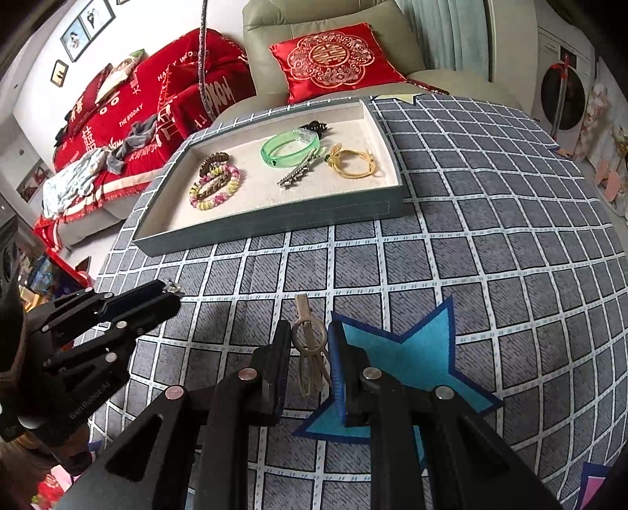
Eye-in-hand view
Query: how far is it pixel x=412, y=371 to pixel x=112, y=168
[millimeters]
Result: Just about 1502 millimetres.
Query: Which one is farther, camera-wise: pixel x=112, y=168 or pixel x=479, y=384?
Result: Pixel x=112, y=168 lies farther out.
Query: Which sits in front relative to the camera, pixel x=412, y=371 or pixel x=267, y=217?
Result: I'd say pixel x=412, y=371.
